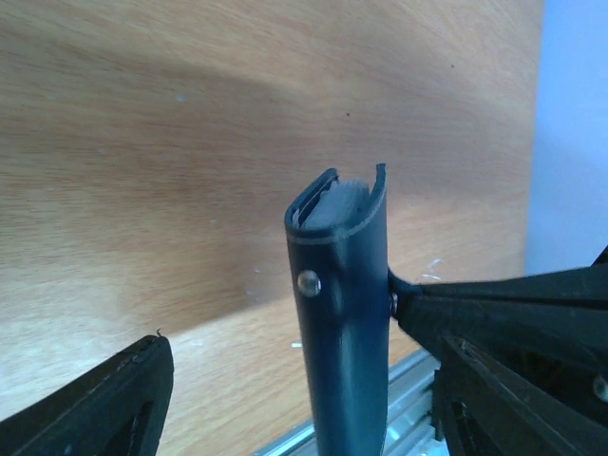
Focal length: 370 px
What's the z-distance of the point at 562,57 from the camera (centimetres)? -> 61.8
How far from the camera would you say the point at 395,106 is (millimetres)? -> 303
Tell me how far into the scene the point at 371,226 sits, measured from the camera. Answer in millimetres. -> 106
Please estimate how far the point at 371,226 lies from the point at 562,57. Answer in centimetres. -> 71.9
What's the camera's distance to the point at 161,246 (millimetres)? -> 171
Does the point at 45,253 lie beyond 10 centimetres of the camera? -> Yes
